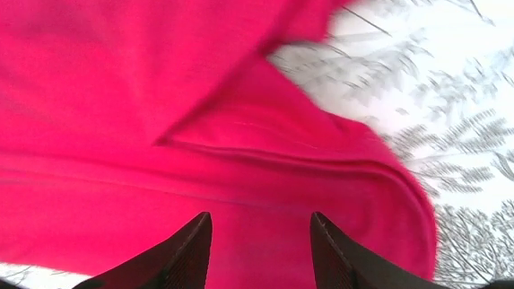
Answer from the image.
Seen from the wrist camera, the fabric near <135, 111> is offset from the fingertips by 6.3 centimetres left.
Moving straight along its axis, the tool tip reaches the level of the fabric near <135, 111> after 5.7 centimetres.
